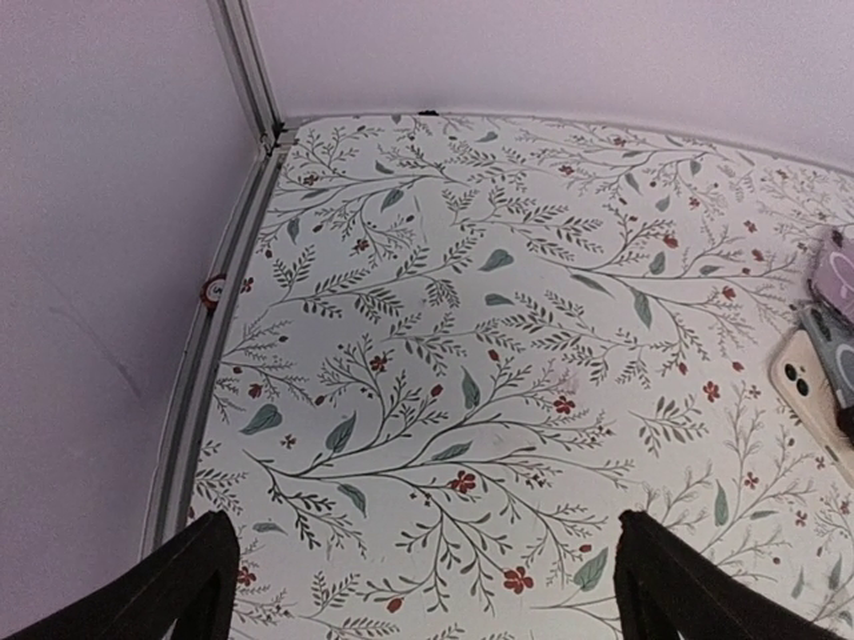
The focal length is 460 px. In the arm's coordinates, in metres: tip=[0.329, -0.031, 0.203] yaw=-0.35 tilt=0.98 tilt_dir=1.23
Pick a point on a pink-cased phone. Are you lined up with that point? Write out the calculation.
Pink-cased phone: pixel (798, 379)
Spot straight below the gripper: (433, 553)
Error right in the picture ≈ 0.314 m
Error up in the picture ≈ 0.097 m
Picture right, in the arm's axes = (cos(yaw), sin(yaw)) = (cos(-0.35), sin(-0.35)) = (0.939, -0.343)
Picture up, in the arm's axes = (-sin(yaw), cos(yaw)) = (0.343, 0.939)
Move = error right * picture right + error up * picture up = 0.314 * (0.939, -0.343) + 0.097 * (0.343, 0.939) = (0.328, -0.017) m
New position = tip + move = (0.329, -0.031) + (0.328, -0.017) = (0.657, -0.048) m
Length of the move = sqrt(0.328^2 + (-0.017)^2) = 0.328 m
Lined up (within 0.02 m)? 0.328 >= 0.02, so no
